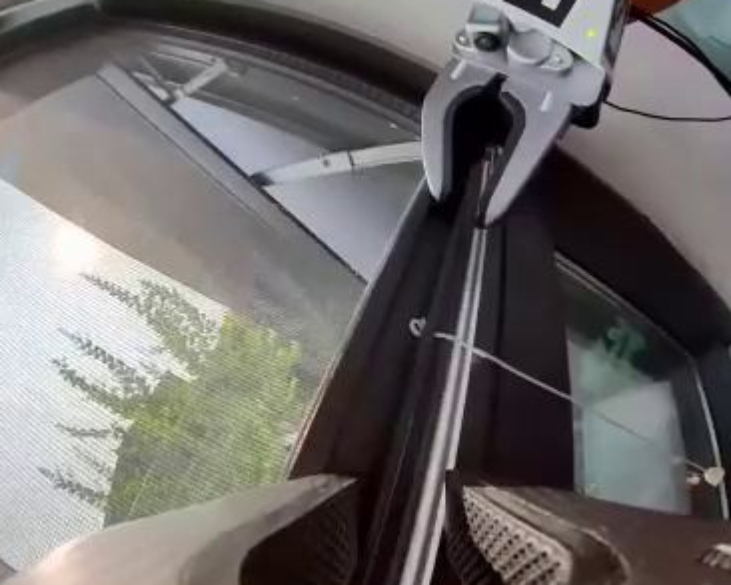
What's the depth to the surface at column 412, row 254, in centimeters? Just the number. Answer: 15.3
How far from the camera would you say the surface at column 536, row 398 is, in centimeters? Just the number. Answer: 13.1
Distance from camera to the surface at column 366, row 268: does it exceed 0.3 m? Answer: Yes.
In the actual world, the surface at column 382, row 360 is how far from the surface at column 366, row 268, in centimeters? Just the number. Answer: 49.4
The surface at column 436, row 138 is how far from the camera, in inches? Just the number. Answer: 8.1
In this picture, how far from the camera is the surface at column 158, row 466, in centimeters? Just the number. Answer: 31.0
